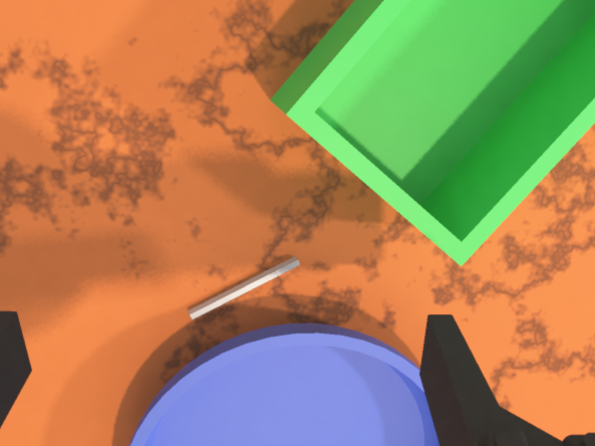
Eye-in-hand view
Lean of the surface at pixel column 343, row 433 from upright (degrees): 90 deg
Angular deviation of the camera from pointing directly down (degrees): 20 deg
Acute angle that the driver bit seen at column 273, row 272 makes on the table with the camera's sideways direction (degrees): 25 deg
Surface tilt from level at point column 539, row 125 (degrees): 90 deg
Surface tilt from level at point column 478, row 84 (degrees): 0 deg
